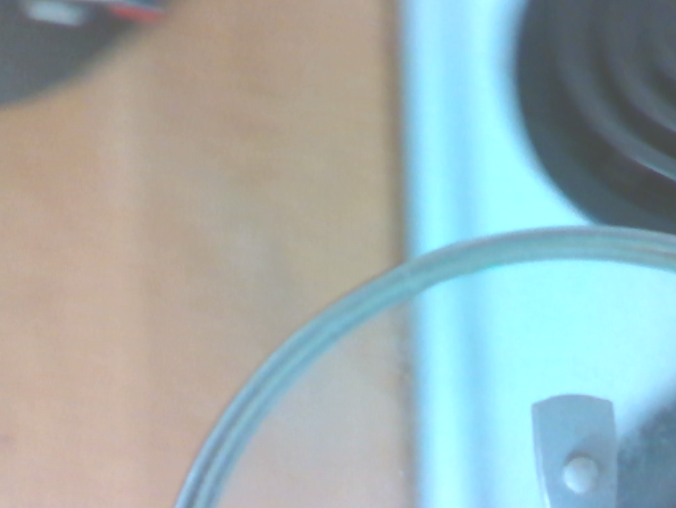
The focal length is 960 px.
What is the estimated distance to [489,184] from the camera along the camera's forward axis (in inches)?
14.42

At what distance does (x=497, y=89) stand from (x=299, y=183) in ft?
0.280

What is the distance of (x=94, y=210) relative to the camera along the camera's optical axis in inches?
15.00

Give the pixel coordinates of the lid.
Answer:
(364,307)

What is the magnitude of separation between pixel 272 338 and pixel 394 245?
5.8 centimetres

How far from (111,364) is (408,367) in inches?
4.41

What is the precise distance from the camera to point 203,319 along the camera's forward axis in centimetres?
36.9

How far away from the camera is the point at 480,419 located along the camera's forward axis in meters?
0.353

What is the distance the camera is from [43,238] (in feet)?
1.253

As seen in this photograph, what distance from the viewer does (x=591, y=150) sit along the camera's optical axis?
358 mm

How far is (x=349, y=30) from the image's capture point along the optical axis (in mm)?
379

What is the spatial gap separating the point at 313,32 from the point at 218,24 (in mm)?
38

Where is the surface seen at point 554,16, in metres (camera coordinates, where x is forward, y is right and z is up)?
(0.367, 0.083, 0.092)

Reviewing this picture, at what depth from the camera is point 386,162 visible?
36.9 centimetres

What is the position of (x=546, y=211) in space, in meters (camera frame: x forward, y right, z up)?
(0.362, 0.079, 0.016)
